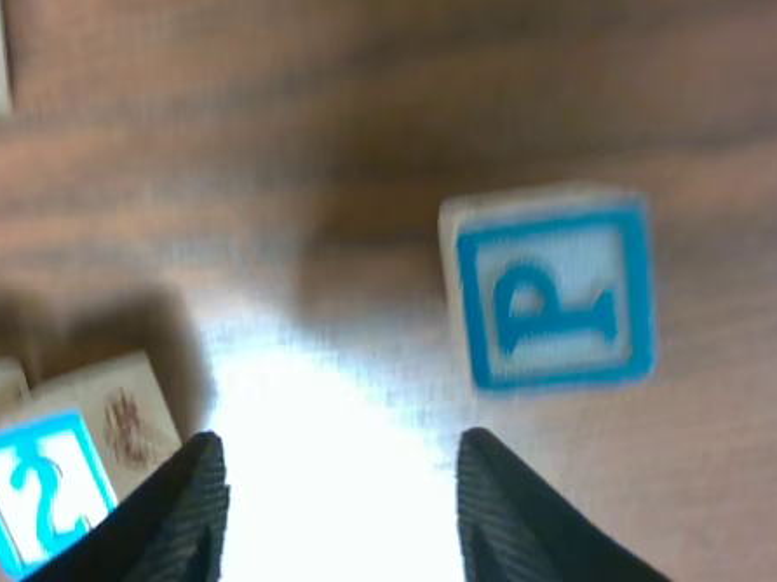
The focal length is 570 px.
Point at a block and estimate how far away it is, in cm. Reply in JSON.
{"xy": [542, 248], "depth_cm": 8.9}
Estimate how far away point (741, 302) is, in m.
0.117
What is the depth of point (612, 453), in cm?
12.6
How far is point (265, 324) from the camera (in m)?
0.128
